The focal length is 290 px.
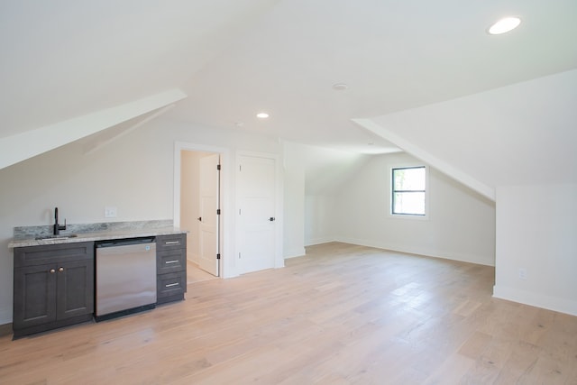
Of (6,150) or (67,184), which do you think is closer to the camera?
(6,150)

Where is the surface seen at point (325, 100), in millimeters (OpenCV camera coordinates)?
(402, -1012, 3168)

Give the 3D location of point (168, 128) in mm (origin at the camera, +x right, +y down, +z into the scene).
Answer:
(-1688, -897, 4035)

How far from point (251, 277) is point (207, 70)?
3300mm

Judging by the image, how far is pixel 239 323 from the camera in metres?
3.07

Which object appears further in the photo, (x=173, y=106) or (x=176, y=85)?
(x=173, y=106)

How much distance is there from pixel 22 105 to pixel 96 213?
2359 millimetres

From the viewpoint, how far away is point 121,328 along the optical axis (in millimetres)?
2930

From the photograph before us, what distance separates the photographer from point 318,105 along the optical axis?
3.36m

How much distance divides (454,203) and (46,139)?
21.4ft

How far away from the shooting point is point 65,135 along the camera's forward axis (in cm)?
229

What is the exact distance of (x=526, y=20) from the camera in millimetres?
1699

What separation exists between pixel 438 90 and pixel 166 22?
2565 millimetres

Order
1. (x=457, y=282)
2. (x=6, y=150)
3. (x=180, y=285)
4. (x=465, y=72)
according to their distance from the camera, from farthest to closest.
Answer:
(x=457, y=282), (x=180, y=285), (x=465, y=72), (x=6, y=150)

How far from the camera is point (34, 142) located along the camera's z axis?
2.10m

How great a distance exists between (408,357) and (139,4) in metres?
2.94

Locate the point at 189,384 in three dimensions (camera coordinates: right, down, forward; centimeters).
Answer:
(-71, 139, 208)

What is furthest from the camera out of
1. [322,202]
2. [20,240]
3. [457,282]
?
[322,202]

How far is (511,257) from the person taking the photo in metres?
3.83

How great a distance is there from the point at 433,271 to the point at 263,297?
10.3 feet

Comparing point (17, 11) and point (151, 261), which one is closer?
point (17, 11)

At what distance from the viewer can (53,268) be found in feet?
9.25

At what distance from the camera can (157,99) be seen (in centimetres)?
274
